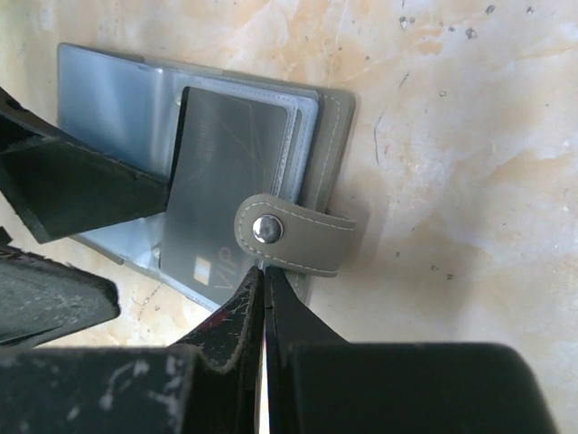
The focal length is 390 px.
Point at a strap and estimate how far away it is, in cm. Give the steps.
Location: (300, 239)
Edge pixels: (235, 218), (346, 253)
Apparent size = sqrt((346 - 235)**2 + (253 - 218)**2) = 116 px
Actual size ~ 3.9 cm
Distance from the camera = focal length * actual size / apparent size = 390 * 3.9 / 116 = 13.1 cm
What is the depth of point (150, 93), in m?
0.17
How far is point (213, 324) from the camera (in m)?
0.09
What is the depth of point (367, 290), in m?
0.14
